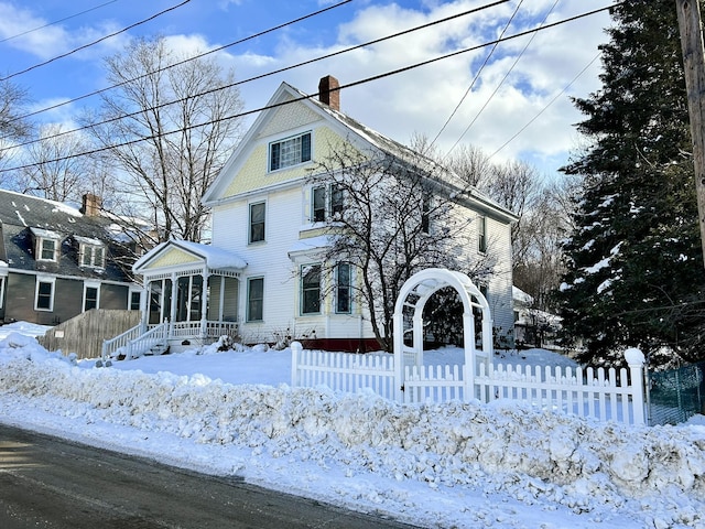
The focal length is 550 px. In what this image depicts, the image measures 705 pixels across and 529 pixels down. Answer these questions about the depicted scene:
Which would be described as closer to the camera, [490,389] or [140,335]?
[490,389]

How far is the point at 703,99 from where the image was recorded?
6605 millimetres

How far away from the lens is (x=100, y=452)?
27.7 feet

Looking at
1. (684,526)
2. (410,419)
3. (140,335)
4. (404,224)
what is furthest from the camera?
(140,335)

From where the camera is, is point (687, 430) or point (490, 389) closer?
point (687, 430)

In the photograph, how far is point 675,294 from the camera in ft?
41.3

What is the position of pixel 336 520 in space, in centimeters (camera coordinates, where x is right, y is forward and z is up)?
(-16, 552, -256)

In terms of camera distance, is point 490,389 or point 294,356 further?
point 294,356

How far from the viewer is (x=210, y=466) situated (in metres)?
7.63

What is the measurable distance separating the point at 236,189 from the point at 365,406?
17363mm

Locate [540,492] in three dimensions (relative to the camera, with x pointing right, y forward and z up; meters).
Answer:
(2.15, 6.32, -2.61)

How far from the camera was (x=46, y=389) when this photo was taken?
12.9m

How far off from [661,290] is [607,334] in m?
3.21

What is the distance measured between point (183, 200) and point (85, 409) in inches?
925

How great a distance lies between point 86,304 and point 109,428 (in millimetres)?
28140

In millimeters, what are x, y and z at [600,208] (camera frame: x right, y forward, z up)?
(7382, 16375, 1653)

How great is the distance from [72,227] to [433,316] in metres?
27.8

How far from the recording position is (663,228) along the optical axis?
42.2 feet

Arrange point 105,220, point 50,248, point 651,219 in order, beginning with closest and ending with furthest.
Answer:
point 651,219 < point 50,248 < point 105,220

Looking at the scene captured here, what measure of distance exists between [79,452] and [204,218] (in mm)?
26615

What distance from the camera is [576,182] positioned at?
35.9 meters

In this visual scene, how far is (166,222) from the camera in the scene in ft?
108

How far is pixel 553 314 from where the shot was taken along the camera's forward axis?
3544cm
